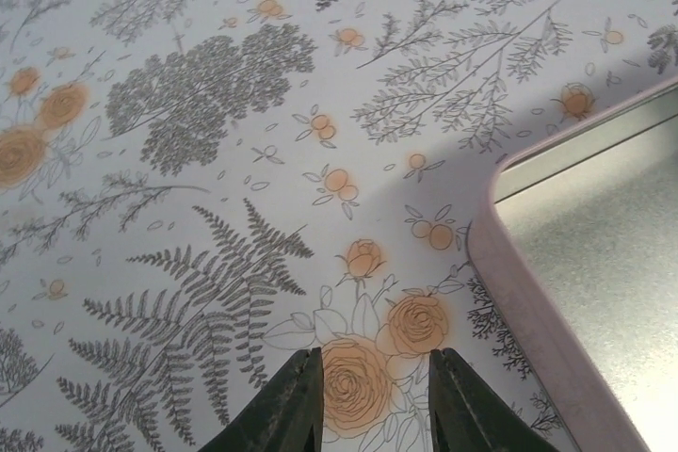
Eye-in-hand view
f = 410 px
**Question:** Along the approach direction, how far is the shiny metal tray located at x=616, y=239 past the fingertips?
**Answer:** 9.7 centimetres

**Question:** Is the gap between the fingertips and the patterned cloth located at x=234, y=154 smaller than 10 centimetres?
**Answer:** no

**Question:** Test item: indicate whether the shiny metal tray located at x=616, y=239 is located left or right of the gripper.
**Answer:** right

